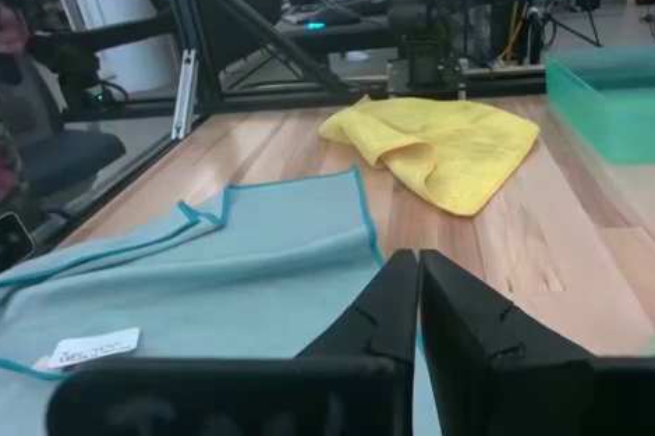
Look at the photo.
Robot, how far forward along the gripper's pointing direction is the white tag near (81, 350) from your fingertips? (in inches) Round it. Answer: Roughly 6 in
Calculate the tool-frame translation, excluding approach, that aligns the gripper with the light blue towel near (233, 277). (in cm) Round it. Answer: 12 cm to the left, 14 cm down
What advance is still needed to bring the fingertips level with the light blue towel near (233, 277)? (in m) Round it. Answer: Roughly 0.22 m
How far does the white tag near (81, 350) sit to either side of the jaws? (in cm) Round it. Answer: 21 cm to the left
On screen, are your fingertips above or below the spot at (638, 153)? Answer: Below
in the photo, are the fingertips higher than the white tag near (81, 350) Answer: Yes
